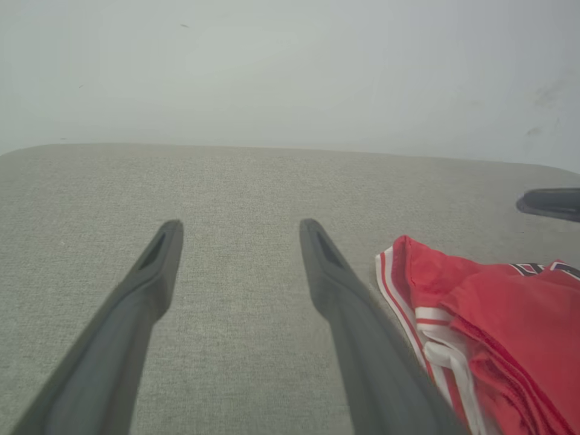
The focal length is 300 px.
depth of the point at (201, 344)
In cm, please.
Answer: 20.5 cm
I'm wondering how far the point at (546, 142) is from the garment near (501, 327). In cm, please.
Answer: 84.7 cm
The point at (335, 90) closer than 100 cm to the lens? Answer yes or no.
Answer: yes
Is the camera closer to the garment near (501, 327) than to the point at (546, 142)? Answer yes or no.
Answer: yes
